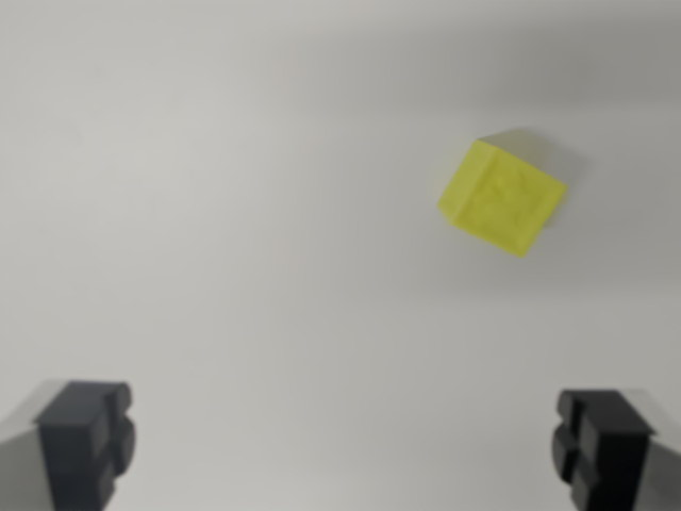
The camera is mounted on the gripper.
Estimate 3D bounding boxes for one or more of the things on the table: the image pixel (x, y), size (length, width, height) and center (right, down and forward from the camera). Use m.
- yellow cube: [495, 196]; [0.059, 0.053, 0.054]; [0.103, -0.042, 0.363] m

